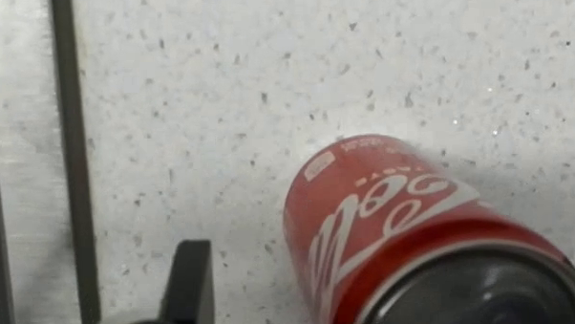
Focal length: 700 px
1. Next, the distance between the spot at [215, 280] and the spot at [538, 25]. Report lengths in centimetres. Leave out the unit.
13.7
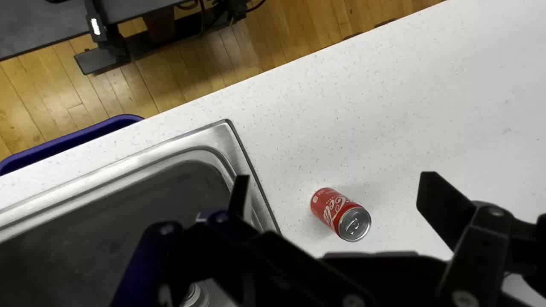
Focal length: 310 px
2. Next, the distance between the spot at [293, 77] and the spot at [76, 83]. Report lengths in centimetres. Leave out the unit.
104.1
